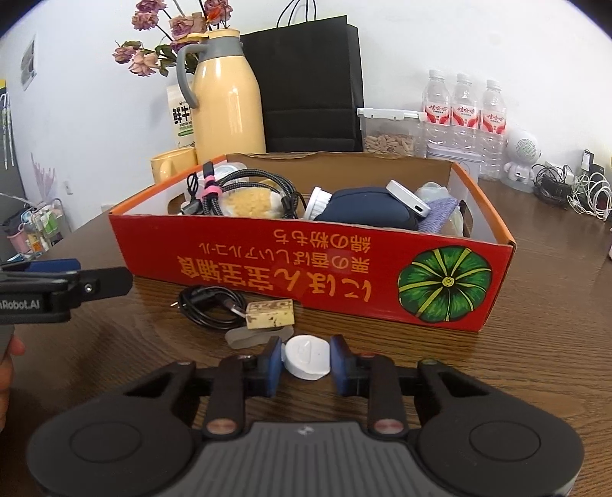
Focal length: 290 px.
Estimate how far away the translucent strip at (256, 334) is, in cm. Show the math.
Actual size ≈ 4.5 cm
Edges: (226, 341), (293, 328)
Size in pixels = √((293 - 226)² + (341 - 328)²) = 68 px
Distance = focal length · actual size / size in pixels = 290 · 4.5 / 68 = 19.2 cm
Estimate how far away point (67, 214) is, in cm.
129.4
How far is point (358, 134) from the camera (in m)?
0.514
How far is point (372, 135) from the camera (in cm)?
48.3
